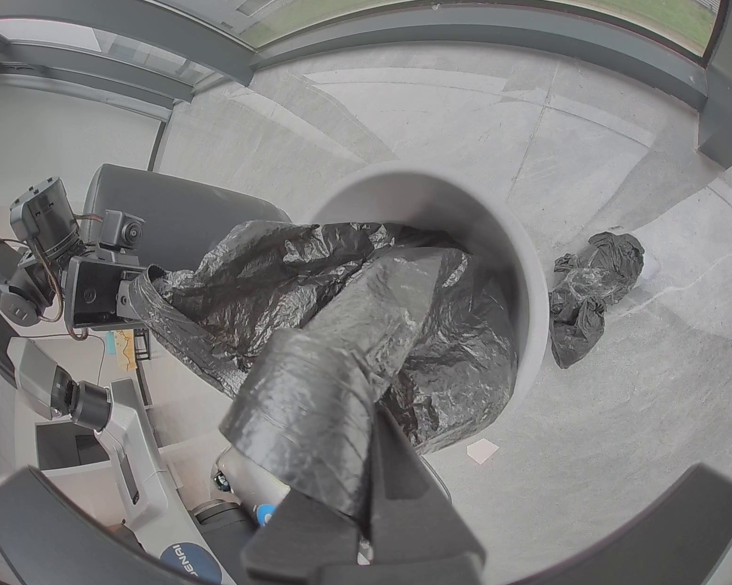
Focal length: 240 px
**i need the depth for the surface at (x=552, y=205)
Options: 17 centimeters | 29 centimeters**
29 centimeters

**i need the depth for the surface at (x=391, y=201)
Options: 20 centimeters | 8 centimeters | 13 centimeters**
20 centimeters

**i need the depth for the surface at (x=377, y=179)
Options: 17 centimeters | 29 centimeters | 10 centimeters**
17 centimeters

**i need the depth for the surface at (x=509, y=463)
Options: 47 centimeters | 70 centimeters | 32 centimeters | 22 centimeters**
32 centimeters

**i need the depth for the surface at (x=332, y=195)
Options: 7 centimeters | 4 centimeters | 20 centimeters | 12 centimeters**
20 centimeters

